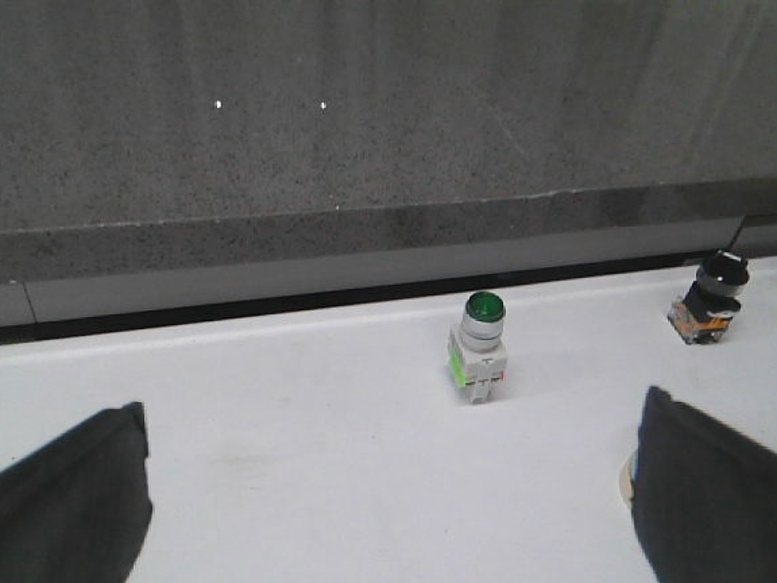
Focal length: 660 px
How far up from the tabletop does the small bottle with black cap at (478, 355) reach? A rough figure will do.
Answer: 3 inches
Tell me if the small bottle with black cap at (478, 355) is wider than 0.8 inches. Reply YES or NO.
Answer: YES
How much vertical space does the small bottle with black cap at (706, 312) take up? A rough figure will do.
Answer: 3 inches
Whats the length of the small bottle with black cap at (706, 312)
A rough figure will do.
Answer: 3 inches
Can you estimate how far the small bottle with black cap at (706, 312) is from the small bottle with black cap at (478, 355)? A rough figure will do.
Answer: 8 inches
